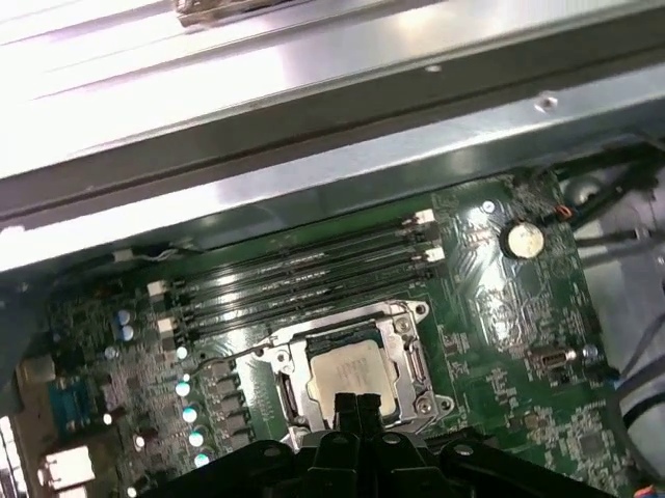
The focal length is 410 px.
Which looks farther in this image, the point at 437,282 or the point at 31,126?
the point at 31,126

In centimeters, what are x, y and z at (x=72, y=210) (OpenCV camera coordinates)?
(-5.4, -0.9, 8.5)

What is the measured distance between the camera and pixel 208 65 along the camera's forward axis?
0.26 m

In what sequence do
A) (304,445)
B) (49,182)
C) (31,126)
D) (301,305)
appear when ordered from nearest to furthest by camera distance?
(49,182), (304,445), (301,305), (31,126)

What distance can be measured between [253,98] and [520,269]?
19.3cm

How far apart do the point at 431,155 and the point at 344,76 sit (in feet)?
0.65

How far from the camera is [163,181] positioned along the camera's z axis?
0.09 m

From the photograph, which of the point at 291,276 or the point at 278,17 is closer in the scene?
the point at 291,276

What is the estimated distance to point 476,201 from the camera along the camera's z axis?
234 millimetres

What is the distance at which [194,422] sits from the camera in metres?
0.23

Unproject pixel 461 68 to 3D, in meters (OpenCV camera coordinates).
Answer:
(0.027, -0.038, 0.085)

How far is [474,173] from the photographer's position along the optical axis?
8.99 inches

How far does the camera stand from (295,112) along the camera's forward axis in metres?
0.09

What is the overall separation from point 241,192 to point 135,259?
0.477 feet

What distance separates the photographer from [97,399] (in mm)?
233

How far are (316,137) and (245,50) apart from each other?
0.21 m

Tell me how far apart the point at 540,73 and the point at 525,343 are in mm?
185

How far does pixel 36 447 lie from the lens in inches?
8.07

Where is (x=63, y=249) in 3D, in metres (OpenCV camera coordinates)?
(-0.056, -0.001, 0.086)

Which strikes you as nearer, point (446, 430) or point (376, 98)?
point (376, 98)

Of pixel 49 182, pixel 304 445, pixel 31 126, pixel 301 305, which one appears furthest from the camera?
pixel 31 126

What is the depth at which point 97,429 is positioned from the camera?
0.22 metres
